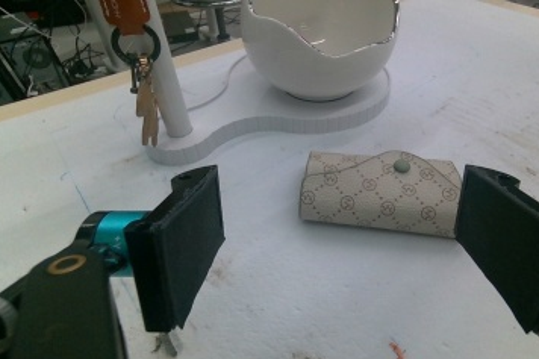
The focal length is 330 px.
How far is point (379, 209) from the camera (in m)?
0.20
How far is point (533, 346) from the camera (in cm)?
16.8
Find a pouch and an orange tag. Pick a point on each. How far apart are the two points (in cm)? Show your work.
Pouch: at (380, 194), depth ≈ 20.3 cm
Orange tag: at (132, 15), depth ≈ 19.1 cm
Difference across the image ≈ 18.1 cm
Depth difference = 20.3 − 19.1 = 1.2 cm
Straight-line distance = √(difference across the image² + depth difference²) = √(18.1² + 1.2²) = 18.1 cm
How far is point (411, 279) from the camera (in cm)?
19.4
